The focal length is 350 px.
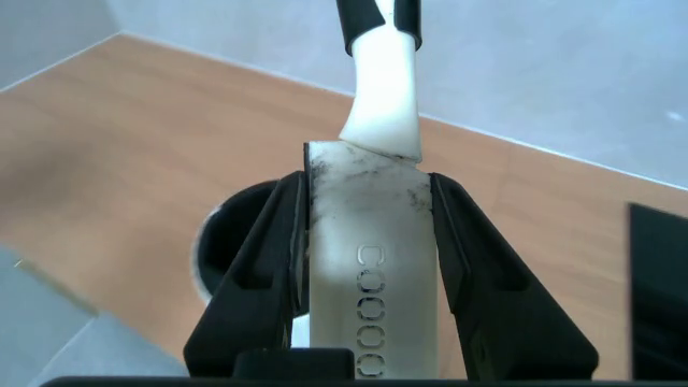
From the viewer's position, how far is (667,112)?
0.533 metres

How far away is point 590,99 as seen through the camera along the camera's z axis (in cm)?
57.1

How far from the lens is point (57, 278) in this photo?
20.56 inches

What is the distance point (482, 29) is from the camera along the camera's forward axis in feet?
1.905

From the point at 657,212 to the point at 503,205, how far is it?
0.837 feet

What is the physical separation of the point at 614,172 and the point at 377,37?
712 mm

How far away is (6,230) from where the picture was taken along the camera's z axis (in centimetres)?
59.2

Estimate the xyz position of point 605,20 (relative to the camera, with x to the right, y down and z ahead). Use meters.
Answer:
(0.379, -0.248, 0.494)

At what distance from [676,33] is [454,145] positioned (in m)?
0.342

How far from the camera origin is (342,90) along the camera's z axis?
81.9cm

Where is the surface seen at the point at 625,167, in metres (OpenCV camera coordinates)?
(0.511, -0.048, 0.621)

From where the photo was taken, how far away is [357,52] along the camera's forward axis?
0.140 m

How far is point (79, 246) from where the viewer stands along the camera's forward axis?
0.563 meters

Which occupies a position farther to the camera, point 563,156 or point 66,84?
point 66,84

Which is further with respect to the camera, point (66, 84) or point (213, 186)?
point (66, 84)

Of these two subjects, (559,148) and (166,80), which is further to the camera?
(166,80)

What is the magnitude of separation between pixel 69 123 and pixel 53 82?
0.195 m

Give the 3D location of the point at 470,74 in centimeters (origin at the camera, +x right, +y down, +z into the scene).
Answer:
(23.7, -22.0, 64.2)

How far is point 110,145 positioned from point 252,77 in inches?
14.77

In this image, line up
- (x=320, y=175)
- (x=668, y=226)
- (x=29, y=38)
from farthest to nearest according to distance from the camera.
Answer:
(x=29, y=38), (x=668, y=226), (x=320, y=175)

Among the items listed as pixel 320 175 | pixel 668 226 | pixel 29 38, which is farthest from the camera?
pixel 29 38

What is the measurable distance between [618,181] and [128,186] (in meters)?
0.915

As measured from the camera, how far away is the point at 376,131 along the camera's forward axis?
135 mm
